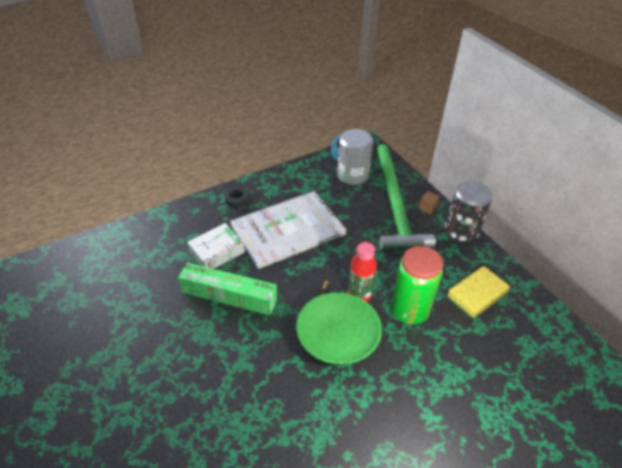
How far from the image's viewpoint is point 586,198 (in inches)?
47.73

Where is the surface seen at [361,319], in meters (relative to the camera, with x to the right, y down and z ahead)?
(0.093, 0.158, 0.976)

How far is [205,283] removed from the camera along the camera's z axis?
0.98m

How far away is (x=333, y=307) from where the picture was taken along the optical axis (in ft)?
3.25

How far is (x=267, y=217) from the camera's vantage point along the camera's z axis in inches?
45.72

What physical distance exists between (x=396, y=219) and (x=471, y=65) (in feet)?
1.68

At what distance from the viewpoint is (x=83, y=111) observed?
8.738 feet

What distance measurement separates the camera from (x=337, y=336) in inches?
37.76

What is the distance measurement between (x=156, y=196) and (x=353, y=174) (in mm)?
1254

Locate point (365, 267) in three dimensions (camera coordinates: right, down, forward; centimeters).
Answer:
(9.8, 6.0, 94.8)

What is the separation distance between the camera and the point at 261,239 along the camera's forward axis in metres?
1.11

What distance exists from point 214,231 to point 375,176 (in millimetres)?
421

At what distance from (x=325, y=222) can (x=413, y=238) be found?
19.1cm

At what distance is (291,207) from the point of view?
118.5 centimetres
